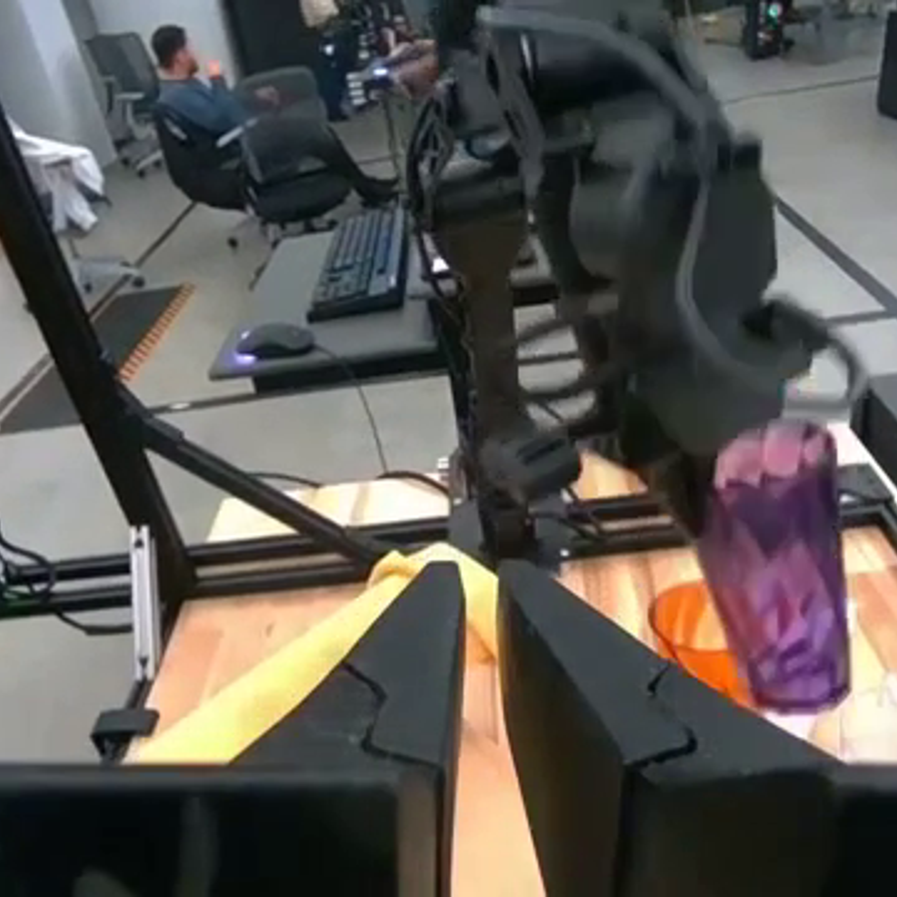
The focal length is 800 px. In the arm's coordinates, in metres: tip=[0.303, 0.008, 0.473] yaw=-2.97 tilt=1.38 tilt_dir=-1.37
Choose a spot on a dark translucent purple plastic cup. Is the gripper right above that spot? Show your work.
Dark translucent purple plastic cup: at (771, 534)
Where the gripper would land: below the image
Gap right in the image ≈ 0.141 m
Gap up in the image ≈ 0.248 m
Image right, in the arm's axes = (cos(yaw), sin(yaw)) = (cos(-2.97), sin(-2.97)) = (-0.985, -0.171)
Image up, in the arm's axes = (-sin(yaw), cos(yaw)) = (0.171, -0.985)
Move = gap right × image right + gap up × image up = 0.141 × (-0.985, -0.171) + 0.248 × (0.171, -0.985) = (-0.096, -0.268) m
Target = tip + move = (0.303, 0.008) + (-0.096, -0.268) = (0.207, -0.260) m
Length of the move = √((-0.096)² + (-0.268)²) = 0.285 m
Lined up (within 0.02 m)? 0.285 ≥ 0.02, so no
